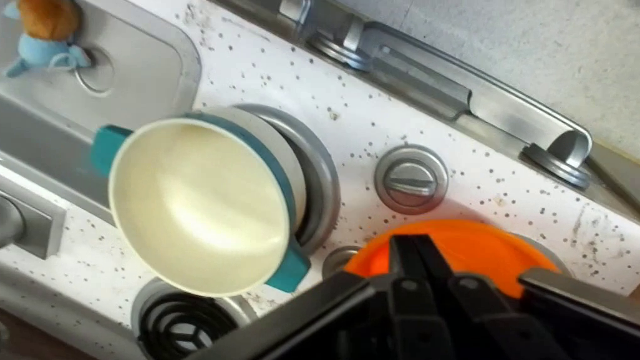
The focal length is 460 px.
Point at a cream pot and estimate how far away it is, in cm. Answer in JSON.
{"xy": [197, 203], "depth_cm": 35.6}
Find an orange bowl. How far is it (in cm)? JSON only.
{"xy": [483, 253], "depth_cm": 31.2}
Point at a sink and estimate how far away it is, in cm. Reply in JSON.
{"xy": [141, 54], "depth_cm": 40.5}
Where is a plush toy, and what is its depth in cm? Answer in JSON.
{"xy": [46, 29], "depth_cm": 39.2}
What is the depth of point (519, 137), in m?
0.439
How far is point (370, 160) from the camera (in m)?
0.341
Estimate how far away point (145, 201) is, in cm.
33.1
